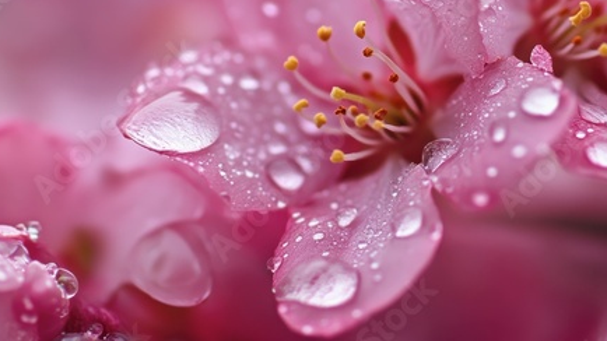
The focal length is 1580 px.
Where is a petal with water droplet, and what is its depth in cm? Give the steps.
Position in the image: (232, 132)
Opposite edges: (151, 90), (333, 179)
Size in the image = √((333 - 151)² + (179 - 90)²) = 203 px
Real size ≈ 1.2 cm
Distance = focal length × real size / size in the image = 1580 × 1.2 / 203 = 9.3 cm
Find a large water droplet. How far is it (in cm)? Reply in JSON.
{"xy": [175, 123], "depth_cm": 9.2}
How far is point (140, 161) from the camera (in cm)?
10.5
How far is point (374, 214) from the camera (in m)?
0.091
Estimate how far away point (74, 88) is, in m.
0.119
